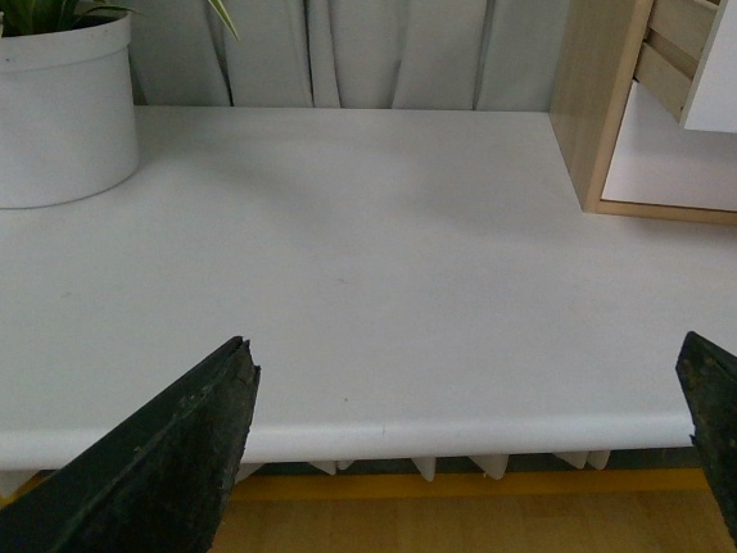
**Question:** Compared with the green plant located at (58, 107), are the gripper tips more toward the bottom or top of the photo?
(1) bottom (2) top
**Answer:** (1) bottom

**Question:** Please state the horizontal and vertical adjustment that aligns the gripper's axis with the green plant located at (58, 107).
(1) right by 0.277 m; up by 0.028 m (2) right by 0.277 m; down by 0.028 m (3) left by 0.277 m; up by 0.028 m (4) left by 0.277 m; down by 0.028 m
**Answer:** (4) left by 0.277 m; down by 0.028 m

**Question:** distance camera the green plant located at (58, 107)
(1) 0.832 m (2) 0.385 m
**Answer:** (2) 0.385 m

